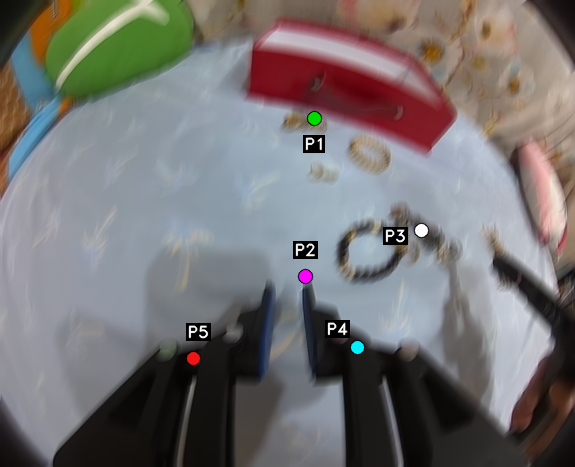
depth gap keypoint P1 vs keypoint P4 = 21.1 centimeters
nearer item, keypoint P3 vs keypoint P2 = keypoint P2
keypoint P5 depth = 6.9 centimeters
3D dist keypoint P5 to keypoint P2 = 10.9 centimeters
